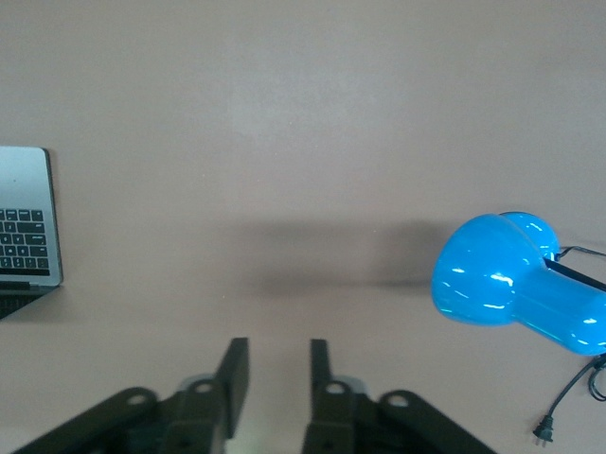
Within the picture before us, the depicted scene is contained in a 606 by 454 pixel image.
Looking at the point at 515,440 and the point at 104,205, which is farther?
the point at 515,440

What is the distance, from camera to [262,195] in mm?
545

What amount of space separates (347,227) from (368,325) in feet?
0.54

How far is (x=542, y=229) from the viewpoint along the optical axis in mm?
544

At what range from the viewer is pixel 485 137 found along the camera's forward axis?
528 millimetres

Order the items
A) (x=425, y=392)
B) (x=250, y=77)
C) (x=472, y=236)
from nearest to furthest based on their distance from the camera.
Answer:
(x=472, y=236), (x=250, y=77), (x=425, y=392)

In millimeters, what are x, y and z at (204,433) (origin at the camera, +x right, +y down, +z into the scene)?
(-25, 50, 88)

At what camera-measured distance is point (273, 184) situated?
0.54 meters

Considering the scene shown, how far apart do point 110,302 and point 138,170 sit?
0.711ft

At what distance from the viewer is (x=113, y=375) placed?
60.5 cm

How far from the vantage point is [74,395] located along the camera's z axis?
613mm

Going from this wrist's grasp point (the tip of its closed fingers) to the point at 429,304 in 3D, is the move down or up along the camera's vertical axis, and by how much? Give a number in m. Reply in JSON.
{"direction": "down", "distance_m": 0.060}

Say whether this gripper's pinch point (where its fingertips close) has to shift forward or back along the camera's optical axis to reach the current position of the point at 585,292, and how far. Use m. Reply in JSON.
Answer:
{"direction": "forward", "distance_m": 0.117}

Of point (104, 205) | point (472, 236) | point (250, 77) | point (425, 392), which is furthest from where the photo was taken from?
point (425, 392)

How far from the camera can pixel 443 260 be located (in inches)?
13.60

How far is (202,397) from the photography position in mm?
111

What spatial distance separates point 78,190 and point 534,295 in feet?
1.95

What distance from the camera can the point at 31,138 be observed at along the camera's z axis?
52.9cm

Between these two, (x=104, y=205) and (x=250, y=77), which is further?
(x=104, y=205)

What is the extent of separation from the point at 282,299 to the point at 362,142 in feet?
0.88

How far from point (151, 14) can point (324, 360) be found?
54.1cm

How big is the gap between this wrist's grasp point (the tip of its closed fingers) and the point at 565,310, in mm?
242

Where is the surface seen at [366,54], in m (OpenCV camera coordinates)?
(0.085, -0.242, 0.505)

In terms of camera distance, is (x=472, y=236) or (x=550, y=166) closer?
(x=472, y=236)

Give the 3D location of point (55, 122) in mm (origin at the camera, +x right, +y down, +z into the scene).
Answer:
(-361, -153, 524)

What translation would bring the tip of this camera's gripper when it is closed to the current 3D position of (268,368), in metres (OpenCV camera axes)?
(-0.050, 0.171, 0.437)

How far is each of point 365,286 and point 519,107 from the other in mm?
342
